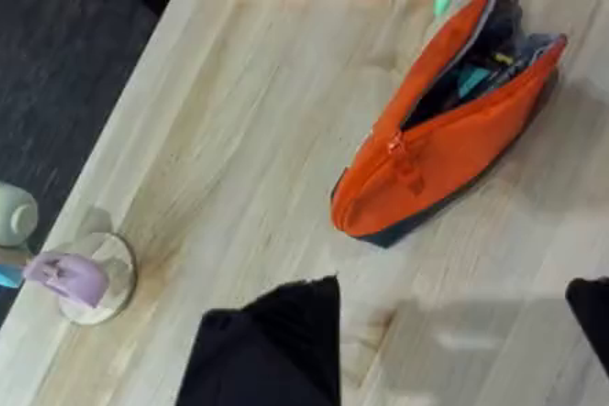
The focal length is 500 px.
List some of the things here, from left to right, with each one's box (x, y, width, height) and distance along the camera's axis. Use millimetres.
purple mug: [23, 252, 86, 56], 456 mm
orange pencil case: [331, 0, 235, 246], 425 mm
green object: [458, 66, 33, 33], 427 mm

